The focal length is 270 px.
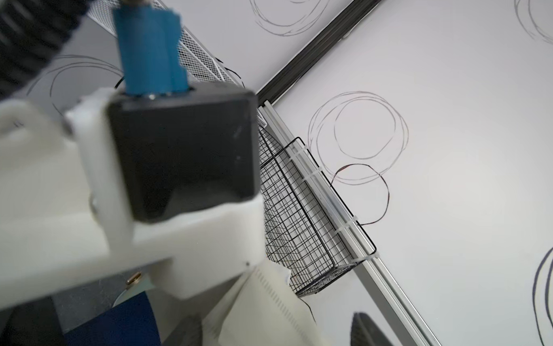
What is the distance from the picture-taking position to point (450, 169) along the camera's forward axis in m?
0.479

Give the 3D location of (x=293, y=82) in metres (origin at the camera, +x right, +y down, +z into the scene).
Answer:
(0.041, -0.201, 0.645)

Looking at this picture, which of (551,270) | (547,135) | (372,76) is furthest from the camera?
(372,76)

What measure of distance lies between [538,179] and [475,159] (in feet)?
0.280

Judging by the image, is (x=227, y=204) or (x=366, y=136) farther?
(x=366, y=136)

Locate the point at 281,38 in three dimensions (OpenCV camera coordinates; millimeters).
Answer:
(11, -268, 577)

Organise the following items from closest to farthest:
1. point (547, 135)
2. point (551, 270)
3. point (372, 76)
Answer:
point (551, 270), point (547, 135), point (372, 76)

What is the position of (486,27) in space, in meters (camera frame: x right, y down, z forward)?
(0.395, -0.254, 0.507)

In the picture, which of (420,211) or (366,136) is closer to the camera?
(420,211)

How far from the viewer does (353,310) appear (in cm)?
49.7

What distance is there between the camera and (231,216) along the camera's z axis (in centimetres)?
6.6

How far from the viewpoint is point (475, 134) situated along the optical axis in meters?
0.474

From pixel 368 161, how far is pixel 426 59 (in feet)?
0.736

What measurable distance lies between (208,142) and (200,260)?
2.7 cm

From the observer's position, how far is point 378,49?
1.952 ft

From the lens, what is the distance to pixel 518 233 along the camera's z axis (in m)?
0.416

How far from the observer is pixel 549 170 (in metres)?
0.418

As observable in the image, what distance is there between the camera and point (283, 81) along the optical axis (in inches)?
25.10

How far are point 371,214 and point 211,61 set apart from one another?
401 millimetres

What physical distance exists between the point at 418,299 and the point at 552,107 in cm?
36.0

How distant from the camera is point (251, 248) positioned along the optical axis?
72 mm

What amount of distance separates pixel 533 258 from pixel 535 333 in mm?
95

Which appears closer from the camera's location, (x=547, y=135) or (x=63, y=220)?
(x=63, y=220)
